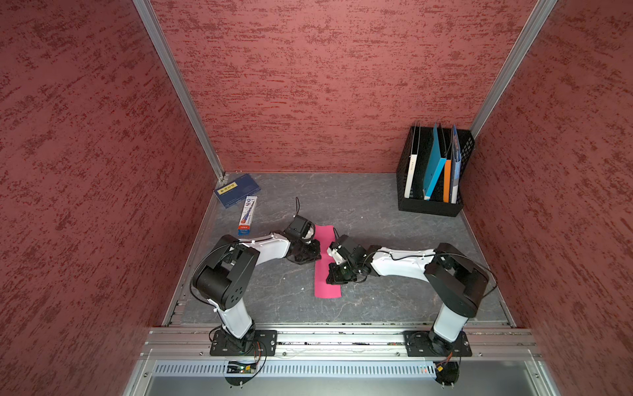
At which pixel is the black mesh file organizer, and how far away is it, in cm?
(431, 177), 94.5 cm
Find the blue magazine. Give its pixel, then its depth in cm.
(455, 165), 86.2 cm
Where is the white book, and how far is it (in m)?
(413, 159), 0.887 m
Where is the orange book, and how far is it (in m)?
(447, 170), 0.912 m
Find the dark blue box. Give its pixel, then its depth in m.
(234, 191), 1.143 m
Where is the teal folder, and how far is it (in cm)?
(435, 166), 89.1 cm
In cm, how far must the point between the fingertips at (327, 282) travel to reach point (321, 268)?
5.3
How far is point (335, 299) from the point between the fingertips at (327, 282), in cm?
6.3
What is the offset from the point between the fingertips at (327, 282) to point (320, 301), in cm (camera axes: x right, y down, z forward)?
-2.2, 5.6, -3.0
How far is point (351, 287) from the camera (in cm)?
87.3
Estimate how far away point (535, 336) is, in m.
0.761
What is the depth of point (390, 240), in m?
0.993
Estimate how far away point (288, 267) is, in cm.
91.7
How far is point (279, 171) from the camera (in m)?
1.265
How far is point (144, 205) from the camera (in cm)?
74.5
